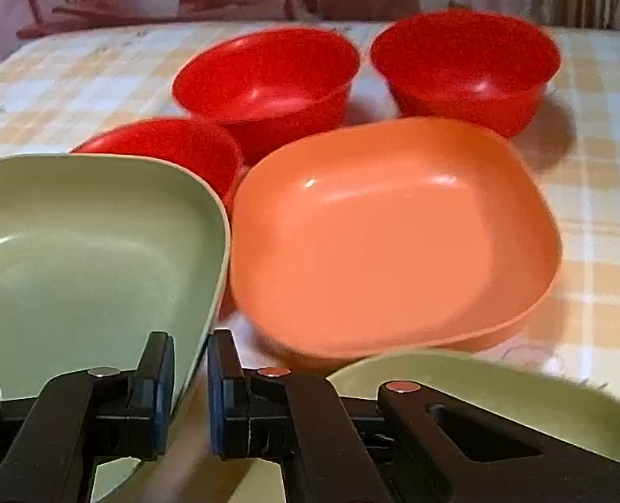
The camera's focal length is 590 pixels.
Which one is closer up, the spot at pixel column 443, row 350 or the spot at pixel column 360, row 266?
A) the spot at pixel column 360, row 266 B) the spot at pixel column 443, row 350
B
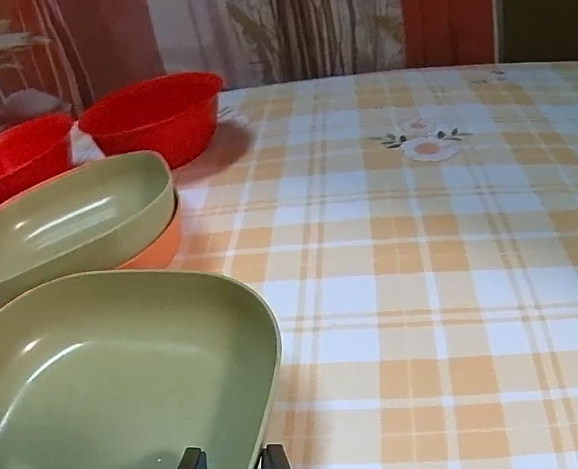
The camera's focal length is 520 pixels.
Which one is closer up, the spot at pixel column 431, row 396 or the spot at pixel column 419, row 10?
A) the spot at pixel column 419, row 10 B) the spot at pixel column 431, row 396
B
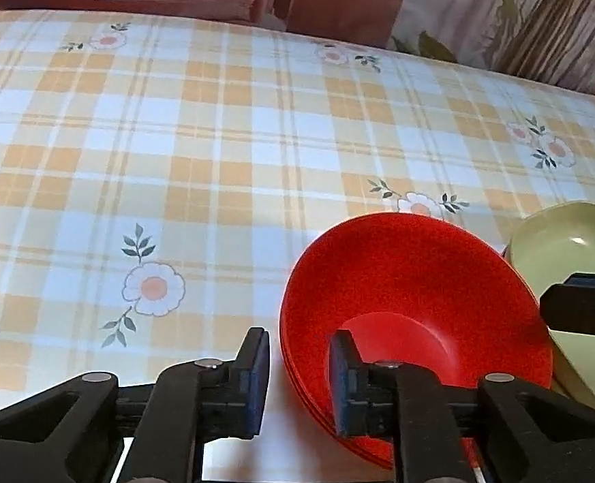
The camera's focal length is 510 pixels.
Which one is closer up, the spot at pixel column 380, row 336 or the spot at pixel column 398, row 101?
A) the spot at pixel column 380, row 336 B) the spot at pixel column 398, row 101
A
